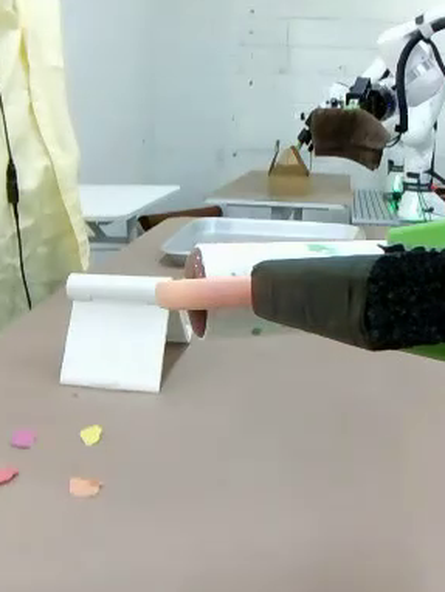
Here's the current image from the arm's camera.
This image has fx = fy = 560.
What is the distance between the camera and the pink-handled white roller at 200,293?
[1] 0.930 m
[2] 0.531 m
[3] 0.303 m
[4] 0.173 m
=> [4]
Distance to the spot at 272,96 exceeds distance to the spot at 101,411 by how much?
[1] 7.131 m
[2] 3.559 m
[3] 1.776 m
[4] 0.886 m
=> [2]
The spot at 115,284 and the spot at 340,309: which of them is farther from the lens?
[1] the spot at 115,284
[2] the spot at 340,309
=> [1]
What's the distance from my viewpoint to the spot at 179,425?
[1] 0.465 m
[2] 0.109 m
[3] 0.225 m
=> [1]
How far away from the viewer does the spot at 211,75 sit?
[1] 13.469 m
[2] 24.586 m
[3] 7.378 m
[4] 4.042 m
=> [4]
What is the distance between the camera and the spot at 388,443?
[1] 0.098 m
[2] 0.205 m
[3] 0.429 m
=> [3]
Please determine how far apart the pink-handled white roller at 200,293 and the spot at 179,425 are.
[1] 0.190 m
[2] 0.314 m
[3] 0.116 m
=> [2]
